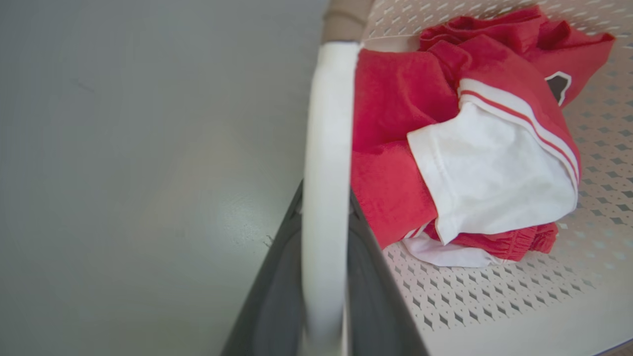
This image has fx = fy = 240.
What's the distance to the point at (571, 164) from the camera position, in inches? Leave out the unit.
5.9
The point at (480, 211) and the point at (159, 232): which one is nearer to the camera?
point at (480, 211)
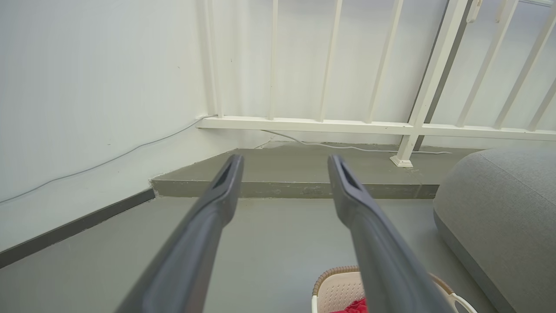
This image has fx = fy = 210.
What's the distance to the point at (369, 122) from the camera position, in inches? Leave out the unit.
32.2
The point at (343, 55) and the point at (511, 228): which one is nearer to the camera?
point at (511, 228)
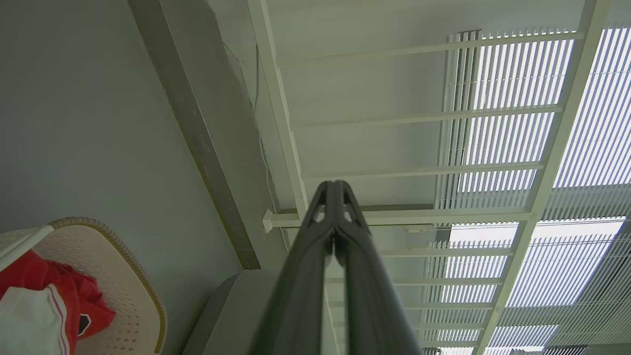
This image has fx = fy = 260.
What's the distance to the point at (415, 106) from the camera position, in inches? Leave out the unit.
34.7
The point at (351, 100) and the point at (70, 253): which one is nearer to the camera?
point at (70, 253)
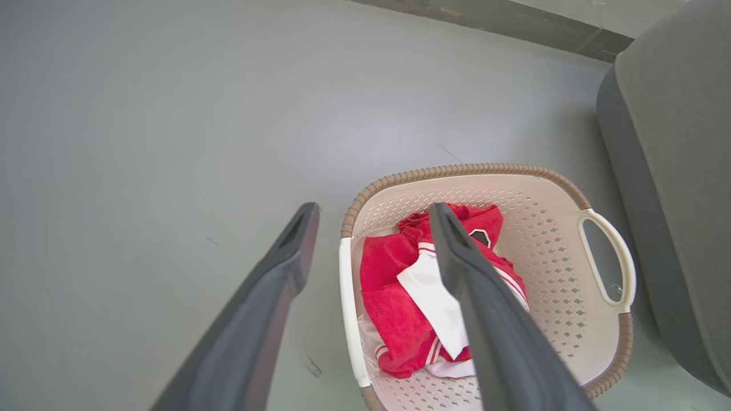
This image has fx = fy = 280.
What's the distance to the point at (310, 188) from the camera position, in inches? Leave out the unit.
15.6
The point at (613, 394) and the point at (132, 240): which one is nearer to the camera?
point at (132, 240)
